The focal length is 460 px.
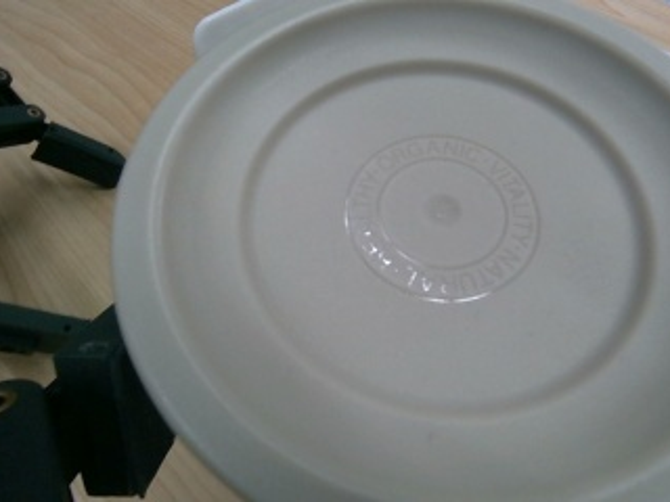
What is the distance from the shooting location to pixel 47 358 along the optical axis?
8.26 inches

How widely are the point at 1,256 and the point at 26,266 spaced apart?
0.02 meters

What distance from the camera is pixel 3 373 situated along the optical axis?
8.19 inches

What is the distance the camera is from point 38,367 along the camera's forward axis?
8.20 inches

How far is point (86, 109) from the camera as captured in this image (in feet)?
1.00

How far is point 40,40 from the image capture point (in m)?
0.35

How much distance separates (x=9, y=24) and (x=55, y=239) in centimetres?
22.6

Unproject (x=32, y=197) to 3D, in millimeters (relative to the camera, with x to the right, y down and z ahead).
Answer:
(-167, -30, 265)

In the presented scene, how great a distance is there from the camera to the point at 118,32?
1.162ft

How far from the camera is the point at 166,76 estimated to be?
323mm

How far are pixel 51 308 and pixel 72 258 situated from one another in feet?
0.09

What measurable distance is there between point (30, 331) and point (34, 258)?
72 mm

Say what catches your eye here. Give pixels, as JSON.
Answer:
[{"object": "round white lid", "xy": [440, 239]}]

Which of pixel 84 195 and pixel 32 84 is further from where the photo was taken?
pixel 32 84

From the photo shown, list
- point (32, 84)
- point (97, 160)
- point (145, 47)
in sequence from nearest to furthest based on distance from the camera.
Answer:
point (97, 160) < point (32, 84) < point (145, 47)

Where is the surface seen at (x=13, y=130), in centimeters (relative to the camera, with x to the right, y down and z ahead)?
(-15.0, -5.6, 22.4)

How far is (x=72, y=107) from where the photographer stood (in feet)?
1.01
